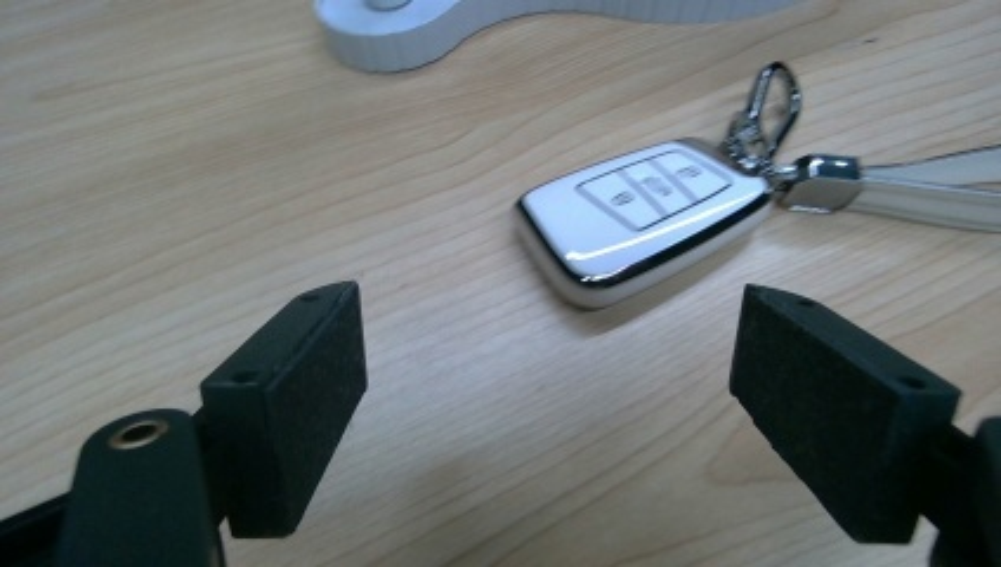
A crop window starts centred on the image; to bring it closer to the metal clip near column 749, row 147, should it slide left or right?
A) right
B) left
A) right
Which thirds line could the metal clip reach without crossing the centre of the frame: left or right?
A) left
B) right
B) right
